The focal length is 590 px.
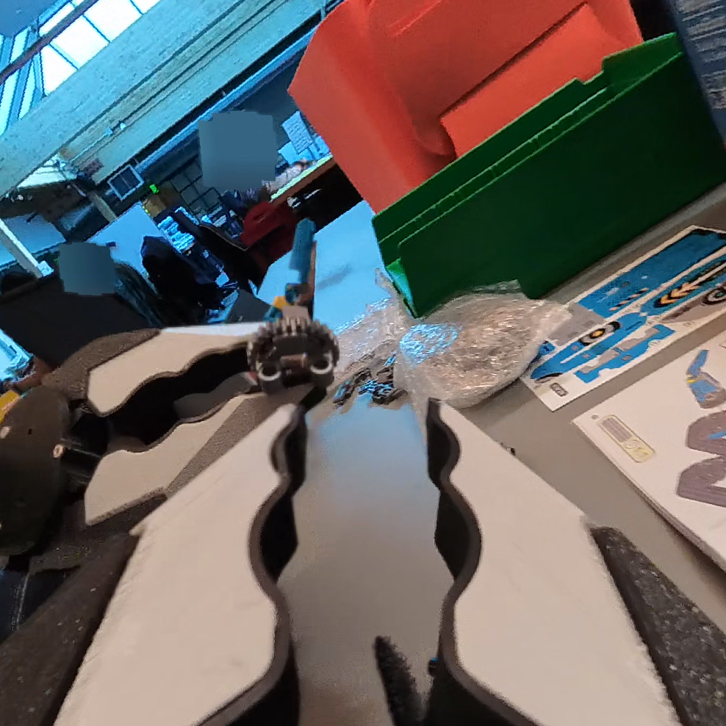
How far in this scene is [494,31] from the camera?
649 mm

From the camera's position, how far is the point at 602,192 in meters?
0.480

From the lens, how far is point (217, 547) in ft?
0.284

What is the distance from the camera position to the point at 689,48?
0.423 m

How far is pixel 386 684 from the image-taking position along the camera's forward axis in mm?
237

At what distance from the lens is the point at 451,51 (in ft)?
2.110

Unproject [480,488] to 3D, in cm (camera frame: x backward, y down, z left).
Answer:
(-10.0, 2.3, -2.0)

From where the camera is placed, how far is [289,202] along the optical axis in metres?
3.262

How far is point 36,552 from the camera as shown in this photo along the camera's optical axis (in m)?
0.220

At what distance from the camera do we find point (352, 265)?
43.89 inches
